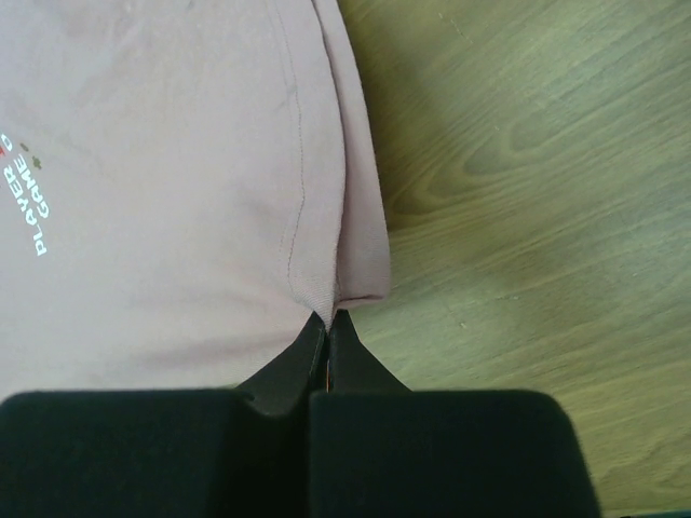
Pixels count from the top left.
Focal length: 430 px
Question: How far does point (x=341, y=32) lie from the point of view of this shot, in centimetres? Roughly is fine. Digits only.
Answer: 20

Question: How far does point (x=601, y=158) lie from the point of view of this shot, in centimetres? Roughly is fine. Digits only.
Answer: 18

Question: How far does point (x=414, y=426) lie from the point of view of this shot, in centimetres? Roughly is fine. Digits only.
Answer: 3

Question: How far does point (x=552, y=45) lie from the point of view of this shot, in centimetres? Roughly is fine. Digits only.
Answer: 18

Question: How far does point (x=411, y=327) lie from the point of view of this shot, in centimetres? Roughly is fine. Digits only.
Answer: 23

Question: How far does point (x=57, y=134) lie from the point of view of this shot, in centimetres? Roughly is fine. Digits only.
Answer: 32

